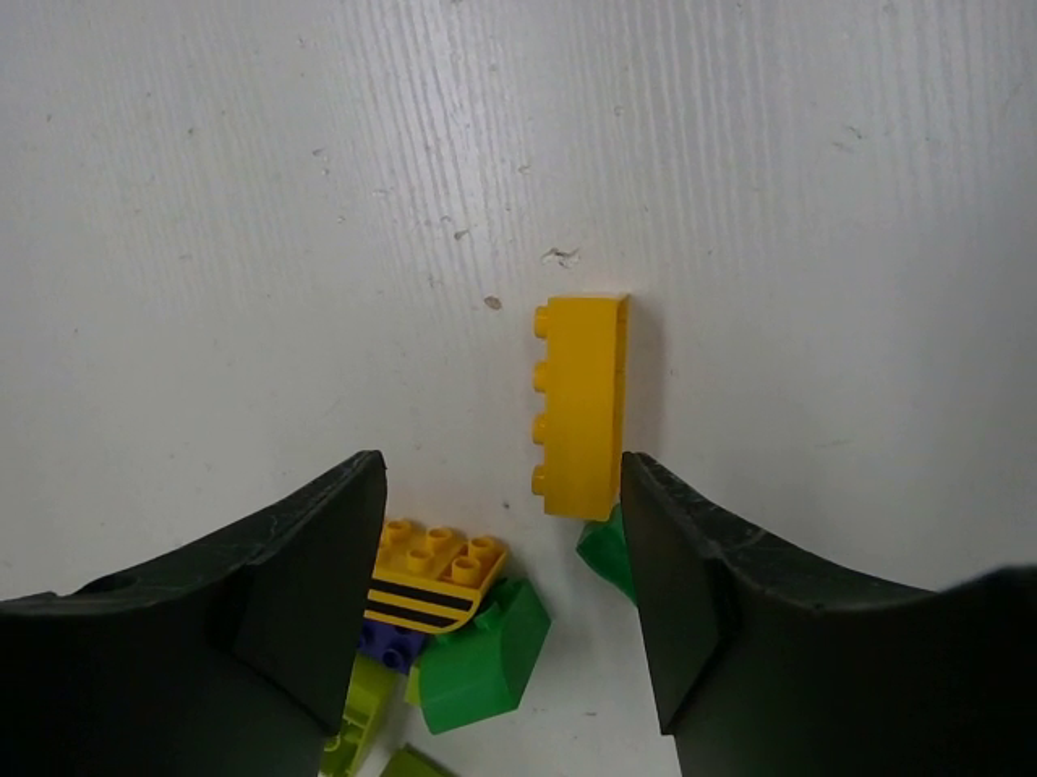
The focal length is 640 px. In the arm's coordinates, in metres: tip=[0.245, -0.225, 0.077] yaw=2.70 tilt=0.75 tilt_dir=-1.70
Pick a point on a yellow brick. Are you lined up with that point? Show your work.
Yellow brick: at (580, 405)
Going straight down, the gripper lands at: (537, 433)
Gap right in the picture ~ 0.013 m
Gap up in the picture ~ 0.008 m
Picture right, in the arm's axes = (cos(yaw), sin(yaw)) = (cos(2.70), sin(2.70)) = (-0.904, 0.427)
Picture up, in the arm's axes = (-sin(yaw), cos(yaw)) = (-0.427, -0.904)
Move = gap right * picture right + gap up * picture up = 0.013 * (-0.904, 0.427) + 0.008 * (-0.427, -0.904) = (-0.015, -0.002) m
Target = tip + move = (0.245, -0.225) + (-0.015, -0.002) = (0.230, -0.227) m
Distance to move = sqrt((-0.015)**2 + (-0.002)**2) = 0.015 m
Lined up (within 0.02 m)? 0.015 < 0.02, so yes
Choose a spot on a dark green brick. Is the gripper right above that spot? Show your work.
Dark green brick: at (478, 656)
Going straight down, the gripper lands at: (537, 433)
Gap right in the picture ~ -0.019 m
Gap up in the picture ~ -0.071 m
Picture right, in the arm's axes = (cos(yaw), sin(yaw)) = (cos(2.70), sin(2.70)) = (-0.904, 0.427)
Picture up, in the arm's axes = (-sin(yaw), cos(yaw)) = (-0.427, -0.904)
Move = gap right * picture right + gap up * picture up = -0.019 * (-0.904, 0.427) + (-0.071) * (-0.427, -0.904) = (0.047, 0.056) m
Target = tip + move = (0.245, -0.225) + (0.047, 0.056) = (0.292, -0.169) m
Distance to move = sqrt(0.047**2 + 0.056**2) = 0.073 m
Lined up (within 0.02 m)? 0.073 >= 0.02, so no
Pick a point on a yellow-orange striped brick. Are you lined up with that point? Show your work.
Yellow-orange striped brick: at (430, 580)
Going straight down, the gripper lands at: (537, 433)
Gap right in the picture ~ -0.036 m
Gap up in the picture ~ -0.050 m
Picture right, in the arm's axes = (cos(yaw), sin(yaw)) = (cos(2.70), sin(2.70)) = (-0.904, 0.427)
Picture up, in the arm's axes = (-sin(yaw), cos(yaw)) = (-0.427, -0.904)
Move = gap right * picture right + gap up * picture up = -0.036 * (-0.904, 0.427) + (-0.050) * (-0.427, -0.904) = (0.054, 0.030) m
Target = tip + move = (0.245, -0.225) + (0.054, 0.030) = (0.299, -0.195) m
Distance to move = sqrt(0.054**2 + 0.030**2) = 0.062 m
Lined up (within 0.02 m)? 0.062 >= 0.02, so no
